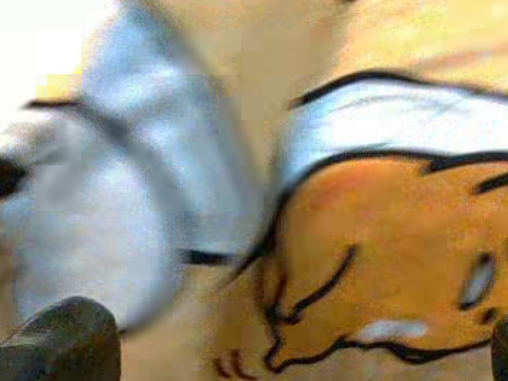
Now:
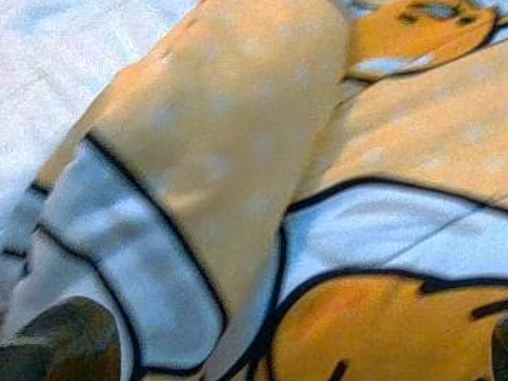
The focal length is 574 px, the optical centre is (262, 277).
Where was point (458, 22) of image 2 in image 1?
out of view
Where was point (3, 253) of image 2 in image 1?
hidden
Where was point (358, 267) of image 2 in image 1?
[361, 156]
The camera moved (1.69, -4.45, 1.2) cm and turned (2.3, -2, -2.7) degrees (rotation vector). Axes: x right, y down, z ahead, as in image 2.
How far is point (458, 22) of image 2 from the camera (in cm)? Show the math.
In image 1: out of view, so can't triangulate
Depth ≈ 38.5 cm
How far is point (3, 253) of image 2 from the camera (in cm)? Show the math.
In image 1: hidden, so can't triangulate
Depth ≈ 34.7 cm
